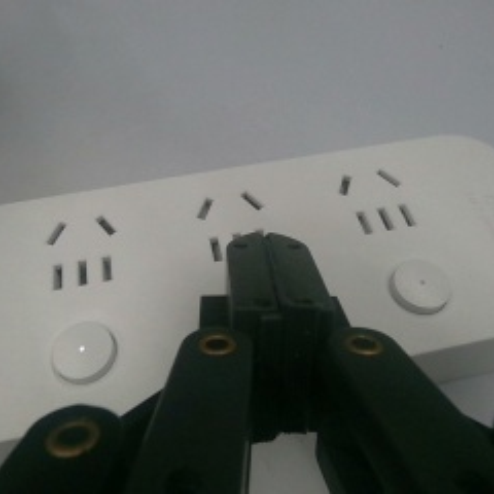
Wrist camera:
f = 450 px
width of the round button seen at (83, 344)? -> For the round button seen at (83, 344), the width is 1.4 centimeters.
